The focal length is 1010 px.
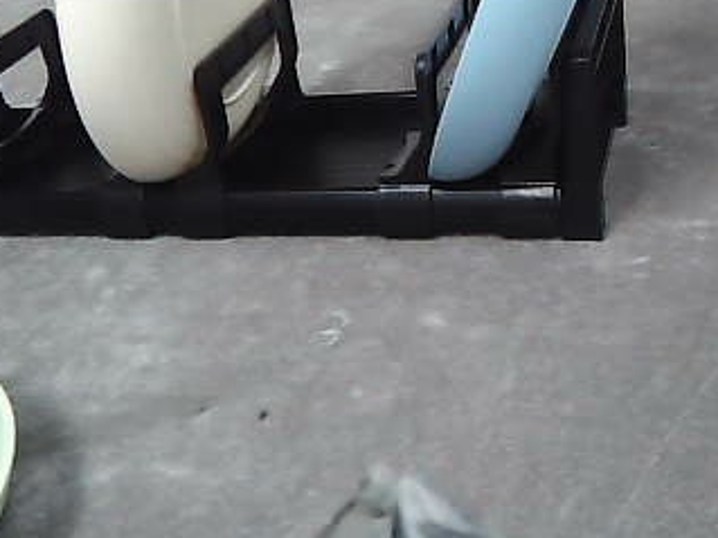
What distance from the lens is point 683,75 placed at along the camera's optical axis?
0.517 metres

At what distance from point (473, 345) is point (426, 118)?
0.103 m

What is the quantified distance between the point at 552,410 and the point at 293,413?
87 millimetres

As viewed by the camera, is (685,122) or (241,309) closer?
(241,309)

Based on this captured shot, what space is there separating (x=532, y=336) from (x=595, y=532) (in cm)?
9.3

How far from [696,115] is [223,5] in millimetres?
223

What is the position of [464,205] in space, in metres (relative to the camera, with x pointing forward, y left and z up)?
(0.416, -0.044, 0.026)

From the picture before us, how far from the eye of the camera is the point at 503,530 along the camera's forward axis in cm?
28.3

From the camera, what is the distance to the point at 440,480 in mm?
304

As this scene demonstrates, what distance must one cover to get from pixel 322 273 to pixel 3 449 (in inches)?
5.84

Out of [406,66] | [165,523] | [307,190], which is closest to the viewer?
[165,523]

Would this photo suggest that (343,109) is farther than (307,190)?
Yes

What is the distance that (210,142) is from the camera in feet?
1.487

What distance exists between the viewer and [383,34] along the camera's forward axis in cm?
64.8

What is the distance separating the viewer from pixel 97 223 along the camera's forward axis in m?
0.478

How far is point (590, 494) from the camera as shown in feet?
0.944

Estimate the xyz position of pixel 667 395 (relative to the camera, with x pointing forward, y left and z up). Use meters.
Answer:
(0.317, -0.098, -0.040)

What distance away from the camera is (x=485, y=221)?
16.41 inches

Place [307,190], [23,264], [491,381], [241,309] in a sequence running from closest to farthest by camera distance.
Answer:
[491,381]
[241,309]
[307,190]
[23,264]

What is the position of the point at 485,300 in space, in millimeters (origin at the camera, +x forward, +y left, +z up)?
(380, -48, -12)

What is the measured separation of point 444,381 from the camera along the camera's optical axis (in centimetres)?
34.4

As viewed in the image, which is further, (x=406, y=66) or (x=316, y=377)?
(x=406, y=66)

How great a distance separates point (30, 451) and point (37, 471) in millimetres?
13
